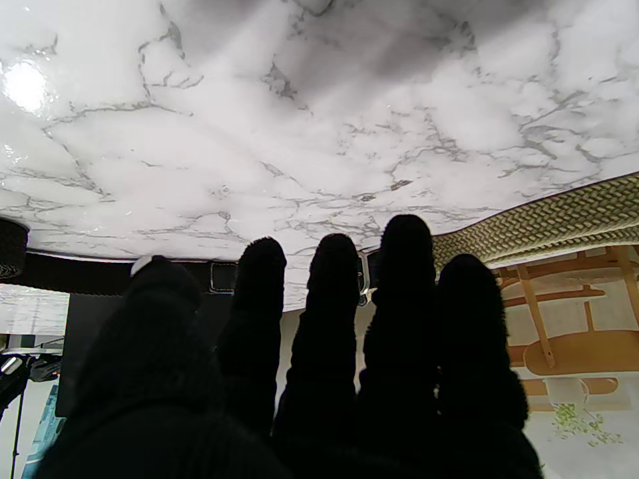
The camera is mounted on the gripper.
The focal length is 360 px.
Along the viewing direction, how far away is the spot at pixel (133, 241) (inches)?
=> Roughly 11.6 inches.
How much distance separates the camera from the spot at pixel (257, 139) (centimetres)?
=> Roughly 17.8 centimetres.
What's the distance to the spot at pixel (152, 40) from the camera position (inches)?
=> Roughly 4.8 inches.
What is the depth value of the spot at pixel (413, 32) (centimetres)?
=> Roughly 12.7 centimetres.
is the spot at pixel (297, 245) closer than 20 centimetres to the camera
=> No.
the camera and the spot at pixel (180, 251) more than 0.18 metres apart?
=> Yes.
